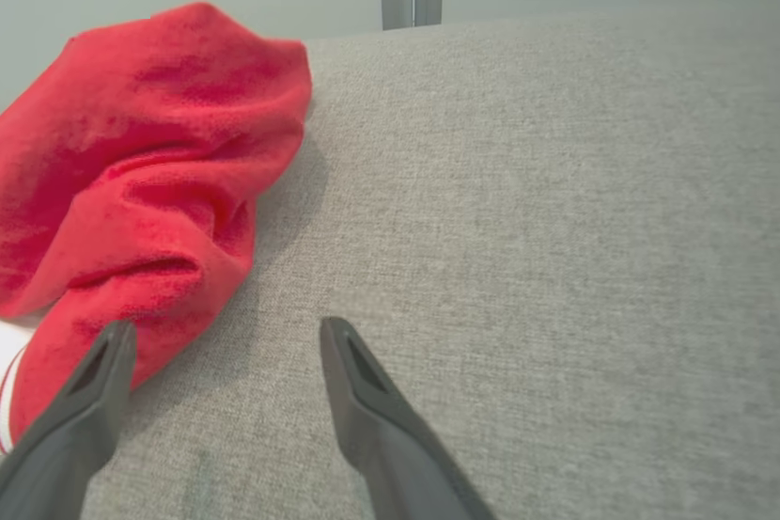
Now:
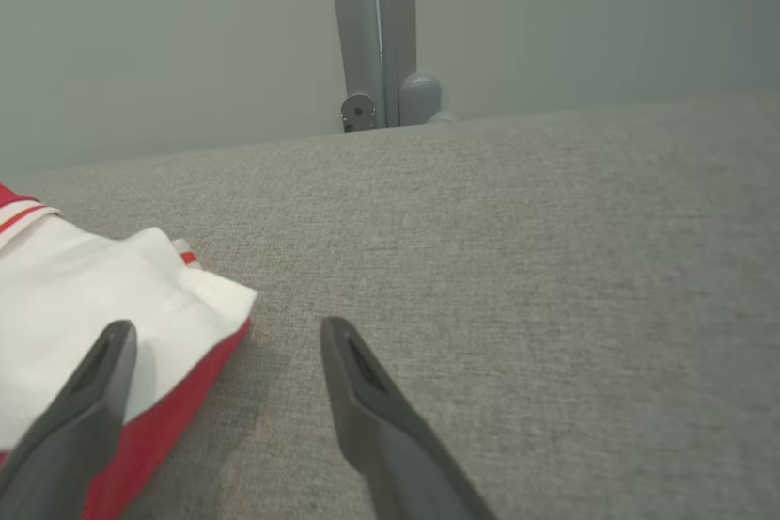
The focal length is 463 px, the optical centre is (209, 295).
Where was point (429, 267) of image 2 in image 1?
[425, 66]
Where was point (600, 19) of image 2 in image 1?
[577, 2]
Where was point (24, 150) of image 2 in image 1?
hidden
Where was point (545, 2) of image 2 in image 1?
out of view
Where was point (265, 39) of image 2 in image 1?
[315, 6]
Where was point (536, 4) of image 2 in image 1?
out of view
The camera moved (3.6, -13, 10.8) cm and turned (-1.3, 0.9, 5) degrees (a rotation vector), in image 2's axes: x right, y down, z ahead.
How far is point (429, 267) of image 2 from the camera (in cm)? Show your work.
Same point in image 1: (425, 66)
Lens distortion: small
With the camera's turn undone = (425, 66) rotated by (1.3, -0.9, -5) degrees = (397, 37)
Shift in y = 37 - 267 = -230 px
Pixels from centre = 37 - 295 = -258 px
Depth = (focal length · move down - pixels from centre · move ahead) / shift = (463 · (-13) - (-258) · 10.8) / (-230) = (-6019 - (-2786.4)) / (-230) = -3232.6 / (-230) = 14.1 cm
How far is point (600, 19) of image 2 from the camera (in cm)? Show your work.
Same point in image 1: (577, 2)
Lens distortion: too large to triangulate
Depth by eye ≈ 36.1 cm
